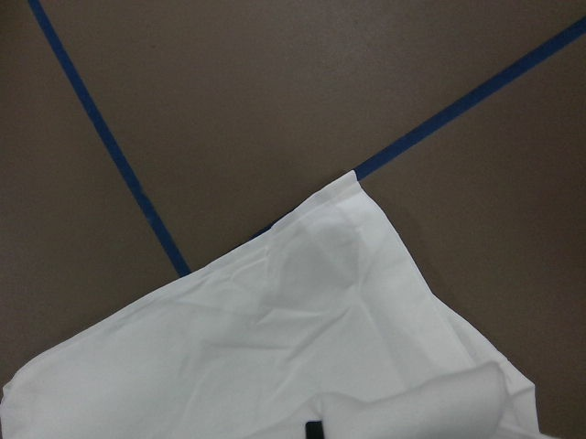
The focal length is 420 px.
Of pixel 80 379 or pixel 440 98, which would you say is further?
pixel 80 379

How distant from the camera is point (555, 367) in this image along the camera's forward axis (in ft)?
0.887

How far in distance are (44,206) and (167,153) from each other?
11.9 cm

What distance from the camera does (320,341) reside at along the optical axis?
0.298 m

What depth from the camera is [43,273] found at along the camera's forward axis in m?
0.352

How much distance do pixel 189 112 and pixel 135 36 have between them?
0.289 feet

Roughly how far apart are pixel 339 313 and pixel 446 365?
0.254 feet

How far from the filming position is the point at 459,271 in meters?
0.288

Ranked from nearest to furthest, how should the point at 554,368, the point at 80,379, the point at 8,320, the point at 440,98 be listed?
the point at 554,368 < the point at 440,98 < the point at 80,379 < the point at 8,320

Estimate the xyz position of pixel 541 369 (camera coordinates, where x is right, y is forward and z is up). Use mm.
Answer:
(159, 272, -97)

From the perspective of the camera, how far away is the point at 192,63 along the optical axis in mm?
345

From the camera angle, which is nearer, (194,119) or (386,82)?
(386,82)

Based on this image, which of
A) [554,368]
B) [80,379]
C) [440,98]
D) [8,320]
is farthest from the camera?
[8,320]

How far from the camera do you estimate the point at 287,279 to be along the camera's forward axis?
1.004 ft

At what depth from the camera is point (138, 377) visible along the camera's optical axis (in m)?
0.320

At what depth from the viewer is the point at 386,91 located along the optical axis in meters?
0.311

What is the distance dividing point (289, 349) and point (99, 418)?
0.517 ft

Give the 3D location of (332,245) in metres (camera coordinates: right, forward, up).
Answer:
(0.028, 0.302, -0.020)

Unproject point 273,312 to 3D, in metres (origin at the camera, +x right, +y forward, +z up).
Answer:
(-0.015, 0.306, -0.068)

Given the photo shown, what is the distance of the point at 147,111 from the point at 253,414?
251mm

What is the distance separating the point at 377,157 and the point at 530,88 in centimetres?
11.4

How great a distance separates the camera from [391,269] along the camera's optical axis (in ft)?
0.964

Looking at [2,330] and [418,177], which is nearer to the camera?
[418,177]
